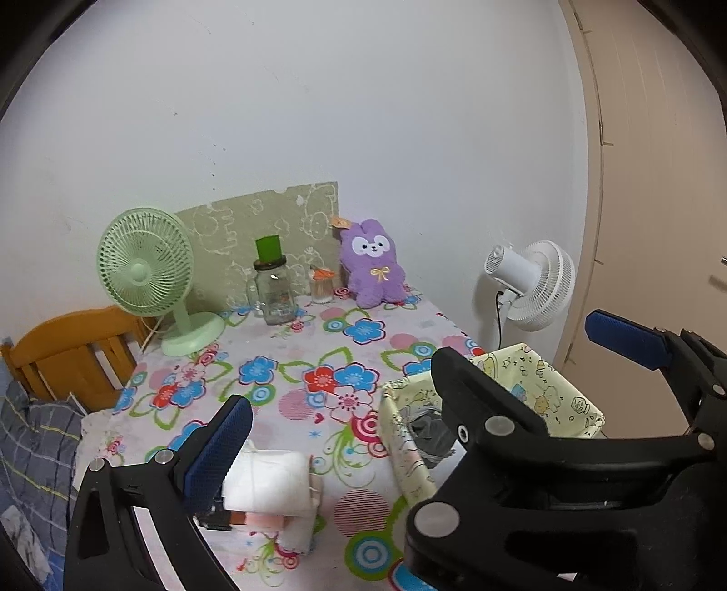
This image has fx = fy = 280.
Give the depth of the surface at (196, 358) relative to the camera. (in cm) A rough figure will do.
about 49 centimeters

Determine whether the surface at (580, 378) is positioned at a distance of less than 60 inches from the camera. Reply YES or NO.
YES

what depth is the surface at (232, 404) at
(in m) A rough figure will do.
about 0.10 meters

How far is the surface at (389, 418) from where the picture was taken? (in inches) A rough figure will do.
about 10 inches

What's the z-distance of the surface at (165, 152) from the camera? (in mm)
about 443 millimeters

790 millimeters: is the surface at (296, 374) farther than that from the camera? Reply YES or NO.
NO

